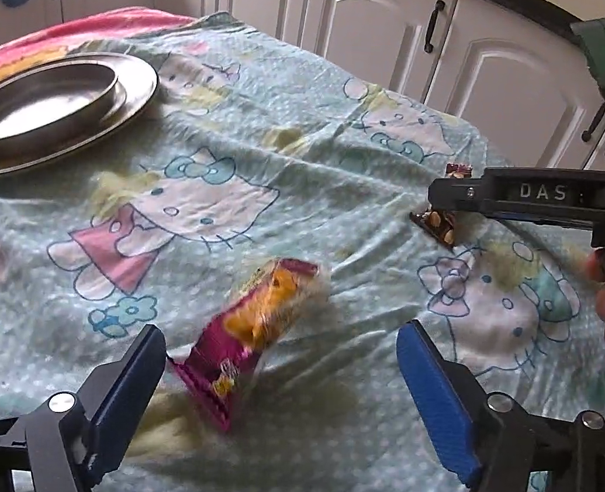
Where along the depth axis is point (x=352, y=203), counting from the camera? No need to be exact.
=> Looks like 0.21 metres.
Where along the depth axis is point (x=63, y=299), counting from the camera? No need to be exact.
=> Looks like 0.13 metres.
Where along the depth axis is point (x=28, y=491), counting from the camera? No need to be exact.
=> Looks like 0.07 metres.
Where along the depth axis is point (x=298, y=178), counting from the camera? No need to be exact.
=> Looks like 0.21 metres.
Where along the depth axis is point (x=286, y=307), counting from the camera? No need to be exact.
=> Looks like 0.12 metres.
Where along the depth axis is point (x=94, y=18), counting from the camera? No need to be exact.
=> Looks like 0.41 metres.
